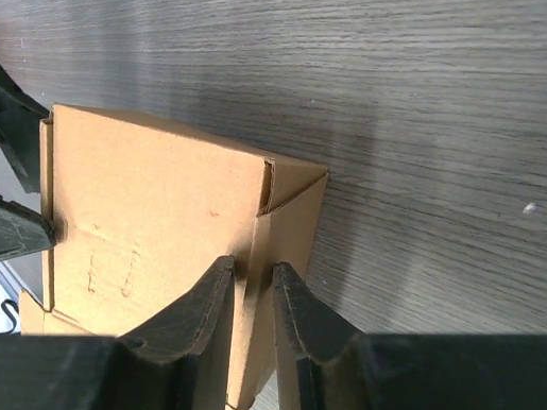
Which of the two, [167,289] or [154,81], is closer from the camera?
[167,289]

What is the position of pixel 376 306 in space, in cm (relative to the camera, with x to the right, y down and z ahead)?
(4.4, 4.3, 17.8)

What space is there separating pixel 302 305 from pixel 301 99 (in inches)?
4.52

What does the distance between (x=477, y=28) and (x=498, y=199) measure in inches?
2.17

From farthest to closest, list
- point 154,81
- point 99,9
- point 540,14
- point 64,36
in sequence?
point 64,36 → point 99,9 → point 154,81 → point 540,14

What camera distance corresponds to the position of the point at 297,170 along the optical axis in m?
0.155

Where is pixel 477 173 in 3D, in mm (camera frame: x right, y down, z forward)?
(68, -10, 141)

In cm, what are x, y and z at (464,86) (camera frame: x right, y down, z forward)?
(6.3, -3.9, 14.0)

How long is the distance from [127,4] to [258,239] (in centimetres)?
21.4

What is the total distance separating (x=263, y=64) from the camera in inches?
7.84

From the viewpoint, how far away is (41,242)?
0.591 feet

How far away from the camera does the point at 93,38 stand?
0.313m

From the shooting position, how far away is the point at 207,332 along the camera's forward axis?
3.16 inches

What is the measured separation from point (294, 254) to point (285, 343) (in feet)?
0.287

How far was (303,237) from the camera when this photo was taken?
0.586 ft

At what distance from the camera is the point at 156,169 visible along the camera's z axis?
0.511 ft

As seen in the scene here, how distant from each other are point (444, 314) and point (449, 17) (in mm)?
105

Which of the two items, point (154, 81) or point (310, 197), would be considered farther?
point (154, 81)

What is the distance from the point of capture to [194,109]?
0.794ft

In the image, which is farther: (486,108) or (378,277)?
(378,277)

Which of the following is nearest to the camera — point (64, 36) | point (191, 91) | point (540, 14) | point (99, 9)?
point (540, 14)

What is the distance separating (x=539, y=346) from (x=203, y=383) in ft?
0.175

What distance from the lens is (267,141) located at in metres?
0.206
